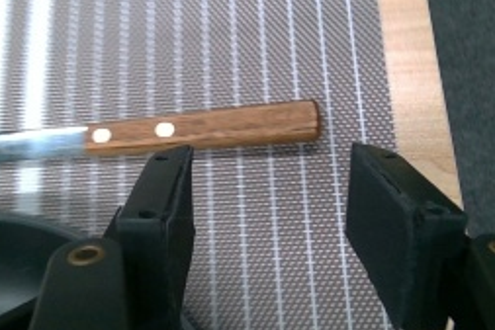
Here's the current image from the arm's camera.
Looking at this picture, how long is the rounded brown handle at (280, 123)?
0.095 m.

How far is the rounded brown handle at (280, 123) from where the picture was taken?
0.165 m.

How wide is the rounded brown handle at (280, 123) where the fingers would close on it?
0.014 m.

